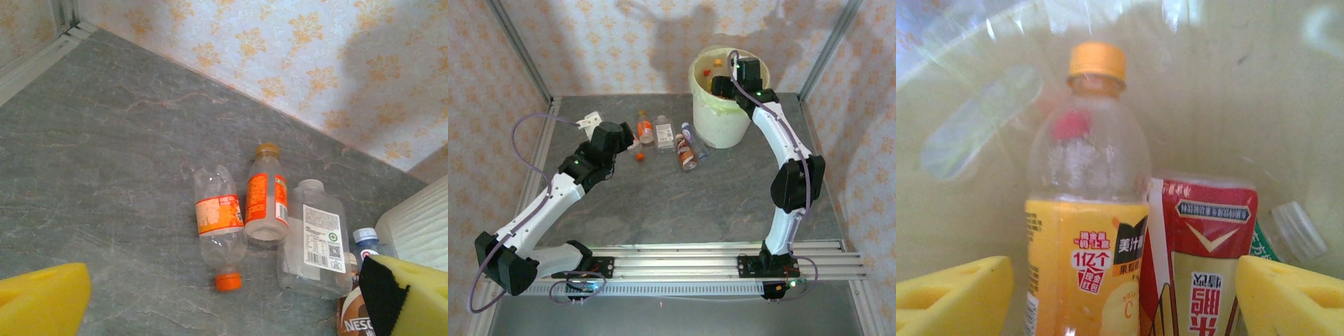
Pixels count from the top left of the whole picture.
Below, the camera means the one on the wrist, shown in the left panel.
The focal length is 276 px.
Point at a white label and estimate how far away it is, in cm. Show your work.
Pixel: (316, 238)
Opposite edges: (324, 210), (324, 268)
Size in pixels = 268 - 210 = 58 px
True size ≈ 8.1 cm
Depth = focal length · true size / size in pixels = 276 · 8.1 / 58 = 38.5 cm
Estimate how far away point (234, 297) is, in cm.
34.3
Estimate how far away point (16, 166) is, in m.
0.348
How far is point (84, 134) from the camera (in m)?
0.400
